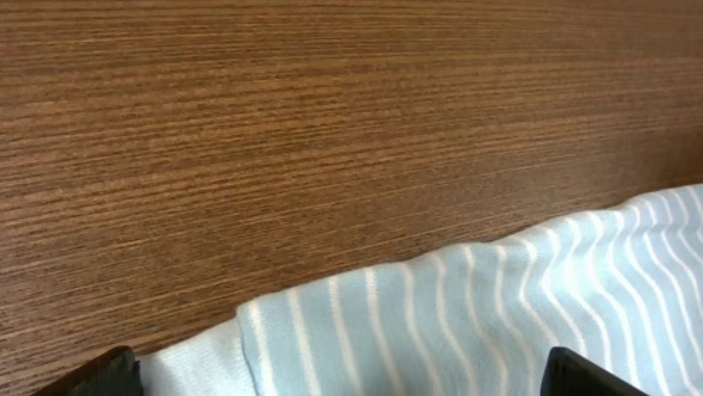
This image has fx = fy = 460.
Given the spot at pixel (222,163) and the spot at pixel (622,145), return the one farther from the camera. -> the spot at pixel (622,145)
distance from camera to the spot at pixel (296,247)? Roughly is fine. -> Depth: 12 cm.
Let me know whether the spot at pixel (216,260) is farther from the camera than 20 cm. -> No
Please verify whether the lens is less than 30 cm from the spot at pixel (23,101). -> Yes
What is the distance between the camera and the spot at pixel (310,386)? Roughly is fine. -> Roughly 11 cm.
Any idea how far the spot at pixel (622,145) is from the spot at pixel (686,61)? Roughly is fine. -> Somewhere around 8 cm.
